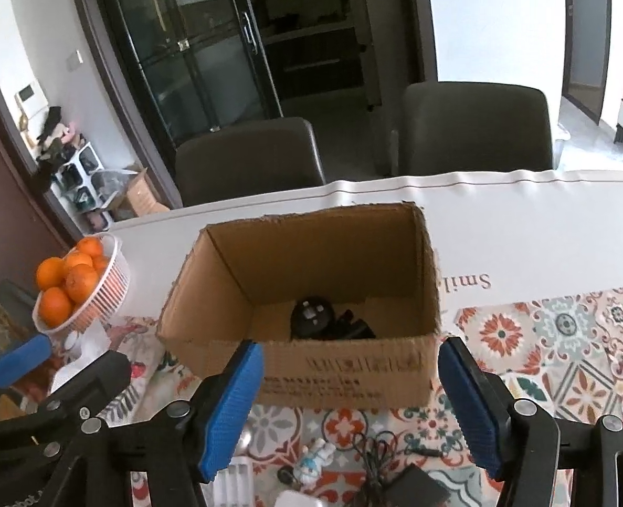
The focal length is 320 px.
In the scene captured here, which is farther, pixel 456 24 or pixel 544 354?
pixel 456 24

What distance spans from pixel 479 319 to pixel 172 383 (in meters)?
0.414

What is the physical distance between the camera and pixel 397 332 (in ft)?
1.172

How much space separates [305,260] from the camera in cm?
35.9

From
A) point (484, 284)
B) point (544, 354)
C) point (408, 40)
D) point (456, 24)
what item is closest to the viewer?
point (544, 354)

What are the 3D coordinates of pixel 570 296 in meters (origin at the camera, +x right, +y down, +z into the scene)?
(0.338, 0.055, 0.322)

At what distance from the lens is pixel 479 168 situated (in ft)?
2.200

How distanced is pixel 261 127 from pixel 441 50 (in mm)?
903

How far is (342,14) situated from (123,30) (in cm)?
226.2

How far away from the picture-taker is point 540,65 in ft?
3.120

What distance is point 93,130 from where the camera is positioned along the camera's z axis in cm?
148.3

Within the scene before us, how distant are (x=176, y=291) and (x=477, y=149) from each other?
2.259 ft

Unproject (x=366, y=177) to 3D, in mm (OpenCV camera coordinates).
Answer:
(311, -440, 1827)

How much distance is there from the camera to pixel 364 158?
200.9 cm

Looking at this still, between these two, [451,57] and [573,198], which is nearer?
[573,198]

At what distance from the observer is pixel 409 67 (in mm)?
1308

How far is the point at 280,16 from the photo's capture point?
104.09 inches

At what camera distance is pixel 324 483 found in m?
0.267

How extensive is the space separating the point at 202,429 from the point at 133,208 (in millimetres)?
1881

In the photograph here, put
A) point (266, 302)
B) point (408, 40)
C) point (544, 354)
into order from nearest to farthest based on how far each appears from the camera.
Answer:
1. point (544, 354)
2. point (266, 302)
3. point (408, 40)

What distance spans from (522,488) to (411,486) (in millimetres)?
244

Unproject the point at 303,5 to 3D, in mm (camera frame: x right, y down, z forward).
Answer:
(-163, -2475, 2547)

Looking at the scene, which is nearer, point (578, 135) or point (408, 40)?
point (408, 40)
